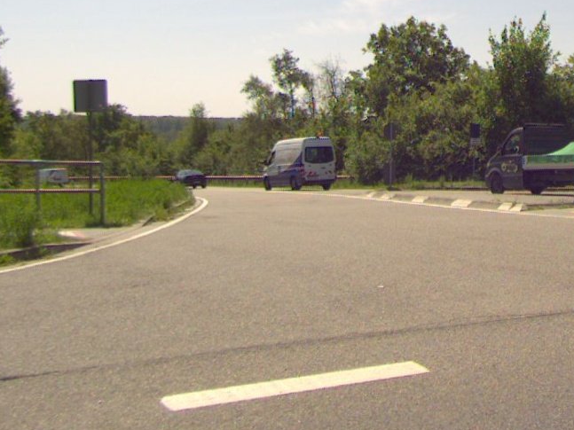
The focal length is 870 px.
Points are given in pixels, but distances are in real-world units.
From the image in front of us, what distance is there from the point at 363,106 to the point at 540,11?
15931 mm

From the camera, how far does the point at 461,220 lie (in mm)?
14160

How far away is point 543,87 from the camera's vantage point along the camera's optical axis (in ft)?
130

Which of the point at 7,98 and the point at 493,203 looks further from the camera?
the point at 7,98

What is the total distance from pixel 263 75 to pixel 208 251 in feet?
206

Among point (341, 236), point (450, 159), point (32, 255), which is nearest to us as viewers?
point (32, 255)

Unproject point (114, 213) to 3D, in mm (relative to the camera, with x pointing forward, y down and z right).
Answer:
(16744, -76, -2995)

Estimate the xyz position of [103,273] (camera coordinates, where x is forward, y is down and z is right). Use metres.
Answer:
(9.29, 0.53, -1.76)

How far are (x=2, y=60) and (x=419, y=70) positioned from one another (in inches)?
903

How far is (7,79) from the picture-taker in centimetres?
4601

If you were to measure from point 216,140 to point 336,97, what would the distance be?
27.8m

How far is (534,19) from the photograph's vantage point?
128 ft

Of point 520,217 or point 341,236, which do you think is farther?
point 520,217

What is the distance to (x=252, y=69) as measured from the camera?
71851 millimetres

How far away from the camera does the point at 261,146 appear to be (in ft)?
212

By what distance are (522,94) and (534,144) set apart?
1141 cm

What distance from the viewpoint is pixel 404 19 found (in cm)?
5565

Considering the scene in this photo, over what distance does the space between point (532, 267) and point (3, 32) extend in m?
40.1

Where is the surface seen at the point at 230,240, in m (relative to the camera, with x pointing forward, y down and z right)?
(11.78, 0.31, -0.68)

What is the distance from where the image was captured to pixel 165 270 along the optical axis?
9202 millimetres

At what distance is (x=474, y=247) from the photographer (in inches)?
406

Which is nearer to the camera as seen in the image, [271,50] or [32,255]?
[32,255]

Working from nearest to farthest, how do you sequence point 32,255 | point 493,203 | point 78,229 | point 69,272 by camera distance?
point 69,272
point 32,255
point 78,229
point 493,203
